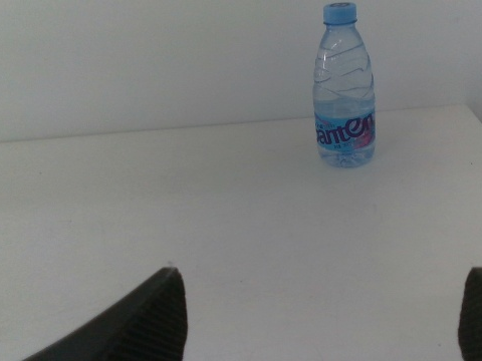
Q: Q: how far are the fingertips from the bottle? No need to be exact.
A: around 36 centimeters
